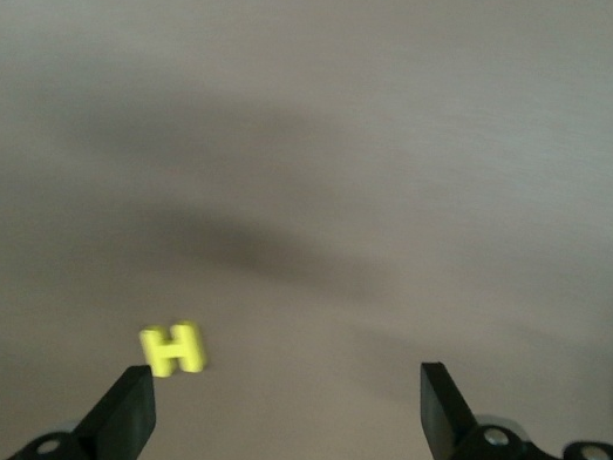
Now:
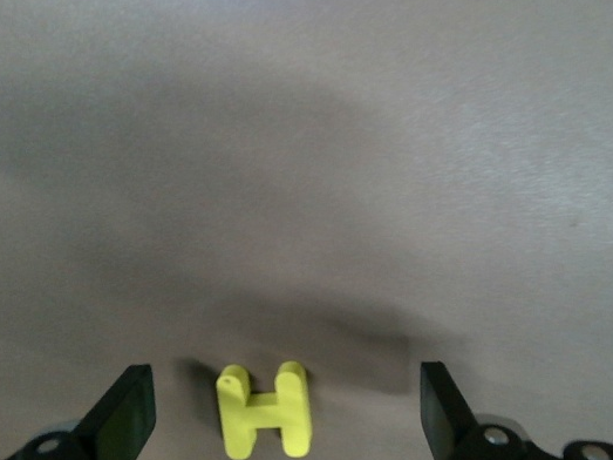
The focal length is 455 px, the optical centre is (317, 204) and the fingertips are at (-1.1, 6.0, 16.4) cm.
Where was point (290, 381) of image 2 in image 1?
[186, 330]
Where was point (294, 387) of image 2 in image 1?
[188, 333]
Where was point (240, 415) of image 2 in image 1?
[158, 351]
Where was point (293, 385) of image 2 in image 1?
[188, 332]
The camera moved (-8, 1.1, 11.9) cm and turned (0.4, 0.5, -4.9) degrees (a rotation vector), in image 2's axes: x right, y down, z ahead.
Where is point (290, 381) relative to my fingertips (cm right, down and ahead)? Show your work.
Match in image 1: (186, 330)
Lens distortion: small
Corrected for the turn = (186, 330) rotated by (-0.4, -0.5, 4.9) degrees = (171, 322)
Parallax in x = 171 - 290 = -119 px
Pixels from centre = 171 - 317 = -146 px
Depth = (focal length × move right - pixels from centre × move ahead) / parallax = (455 × (-8) - (-146) × 11.9) / (-119) = (-3640 - (-1737.4)) / (-119) = -1902.6 / (-119) = 16.0 cm
Right of the camera = (x - centre x) × depth / focal length = (290 - 317) × 16.0 / 455 = -0.9 cm
Down from the camera = (y - centre y) × depth / focal length = (381 - 204) × 16.0 / 455 = 6.2 cm
From the fingertips = (right, down, depth) - fingertips = (-0.9, 6.2, 16.0) - (-1.1, 6.0, 16.4) = (0.2, 0.2, -0.4) cm
Between the fingers? yes
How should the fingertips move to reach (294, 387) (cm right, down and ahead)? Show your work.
Match in image 1: (188, 333)
Lens distortion: small
Corrected for the turn = (188, 333) rotated by (-0.4, -0.5, 4.9) degrees = (173, 325)
Parallax in x = 173 - 294 = -121 px
Pixels from centre = 173 - 317 = -144 px
Depth = (focal length × move right - pixels from centre × move ahead) / parallax = (455 × (-8) - (-144) × 11.9) / (-121) = (-3640 - (-1713.6)) / (-121) = -1926.4 / (-121) = 15.9 cm
Right of the camera = (x - centre x) × depth / focal length = (294 - 317) × 15.9 / 455 = -0.8 cm
Down from the camera = (y - centre y) × depth / focal length = (387 - 204) × 15.9 / 455 = 6.4 cm
From the fingertips = (right, down, depth) - fingertips = (-0.8, 6.4, 15.9) - (-1.1, 6.0, 16.4) = (0.3, 0.4, -0.5) cm
Between the fingers? yes
